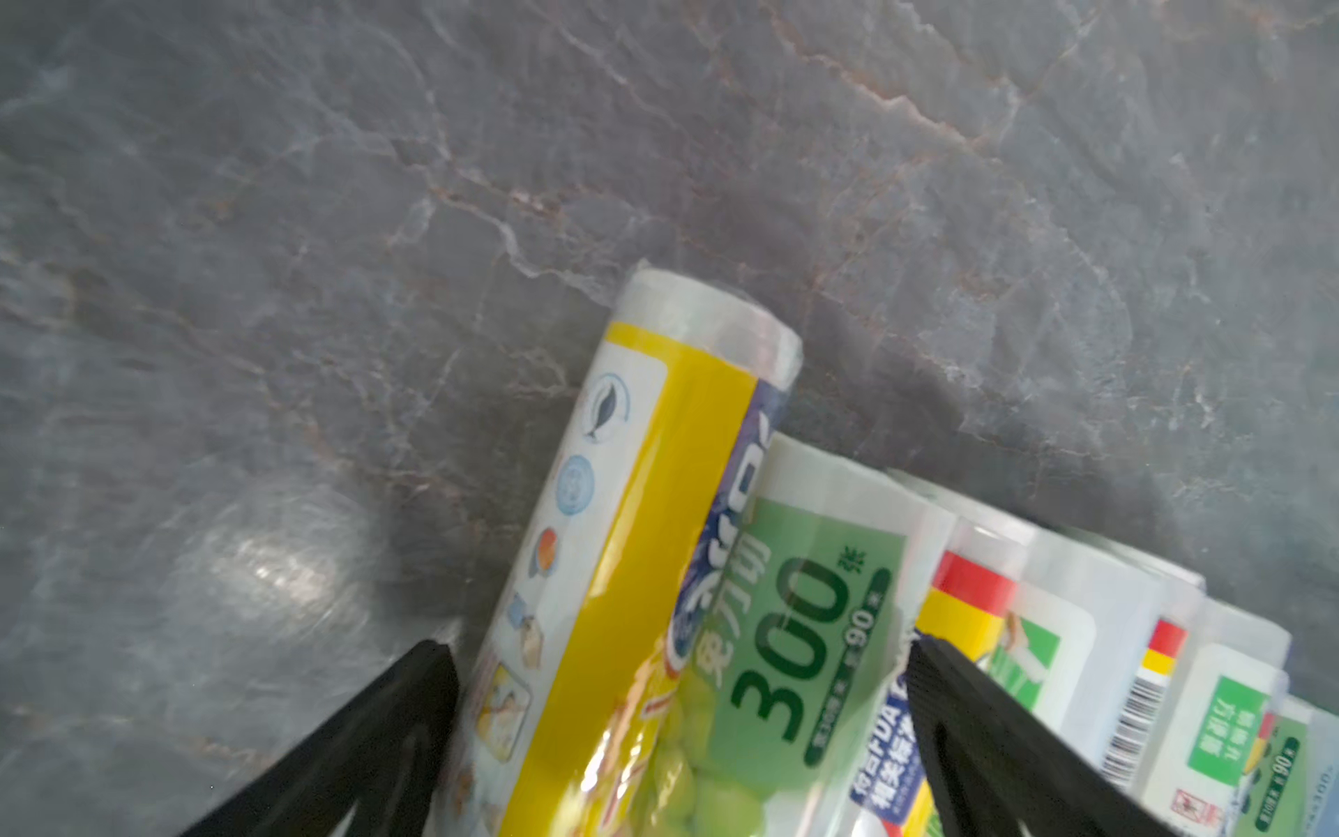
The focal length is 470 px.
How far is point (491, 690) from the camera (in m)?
0.08
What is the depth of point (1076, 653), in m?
0.12
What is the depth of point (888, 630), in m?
0.09
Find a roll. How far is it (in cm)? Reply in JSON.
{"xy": [616, 579], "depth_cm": 7.6}
